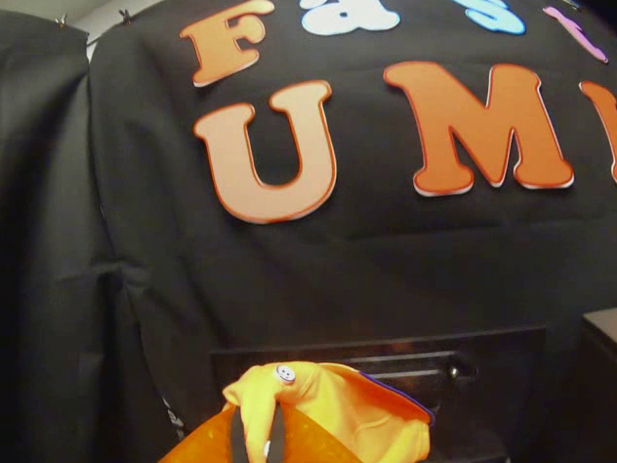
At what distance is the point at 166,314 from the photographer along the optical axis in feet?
2.433

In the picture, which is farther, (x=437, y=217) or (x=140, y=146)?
(x=140, y=146)

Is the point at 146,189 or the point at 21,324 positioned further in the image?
the point at 146,189

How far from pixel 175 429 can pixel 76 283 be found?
0.554m

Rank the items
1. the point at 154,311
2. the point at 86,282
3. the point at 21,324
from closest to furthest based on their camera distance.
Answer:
1. the point at 21,324
2. the point at 86,282
3. the point at 154,311

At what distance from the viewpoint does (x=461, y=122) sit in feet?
1.864

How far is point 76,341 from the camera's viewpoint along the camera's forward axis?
549mm

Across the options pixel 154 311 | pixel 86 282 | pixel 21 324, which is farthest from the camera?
pixel 154 311

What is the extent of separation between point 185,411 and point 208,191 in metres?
0.682

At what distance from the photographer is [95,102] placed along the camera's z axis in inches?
28.43

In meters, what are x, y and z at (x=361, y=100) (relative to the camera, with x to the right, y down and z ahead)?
(0.119, -0.316, 0.613)

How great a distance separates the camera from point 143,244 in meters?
0.741

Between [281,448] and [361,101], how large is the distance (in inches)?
26.49

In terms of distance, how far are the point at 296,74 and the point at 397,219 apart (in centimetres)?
42.1

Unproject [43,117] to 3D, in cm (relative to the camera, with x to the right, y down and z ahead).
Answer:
(-64.4, -38.0, 56.3)

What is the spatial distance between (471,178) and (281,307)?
20.91 inches

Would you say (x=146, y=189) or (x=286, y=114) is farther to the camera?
(x=146, y=189)

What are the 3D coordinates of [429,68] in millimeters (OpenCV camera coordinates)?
(270, -406, 567)

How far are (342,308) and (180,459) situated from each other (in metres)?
0.626

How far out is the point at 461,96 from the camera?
55.9 cm

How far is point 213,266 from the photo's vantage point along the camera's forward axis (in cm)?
75.7

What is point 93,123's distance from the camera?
0.721 metres

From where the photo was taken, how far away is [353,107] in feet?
2.032
